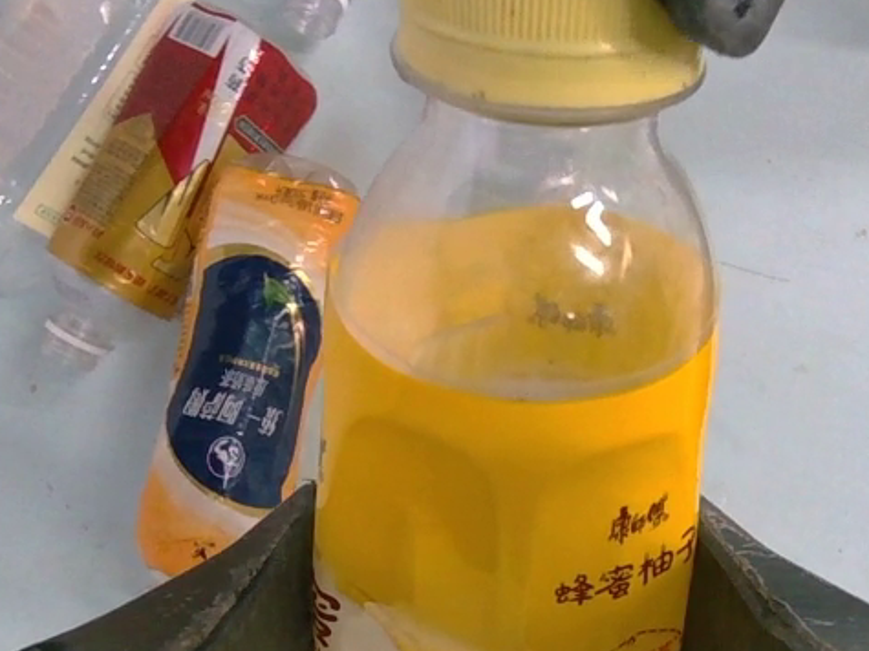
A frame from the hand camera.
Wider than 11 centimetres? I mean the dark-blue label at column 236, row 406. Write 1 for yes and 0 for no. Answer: 0
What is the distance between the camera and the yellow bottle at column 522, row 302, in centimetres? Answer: 8.7 centimetres.
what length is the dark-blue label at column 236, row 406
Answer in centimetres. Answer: I'd say 10.1 centimetres.
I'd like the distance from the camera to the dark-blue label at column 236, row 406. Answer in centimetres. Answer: The dark-blue label at column 236, row 406 sits about 32.4 centimetres away.
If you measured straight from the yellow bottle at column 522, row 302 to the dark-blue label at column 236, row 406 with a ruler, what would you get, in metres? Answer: Just about 0.265 metres.
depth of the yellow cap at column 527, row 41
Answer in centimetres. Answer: Roughly 7.1 centimetres from the viewpoint.
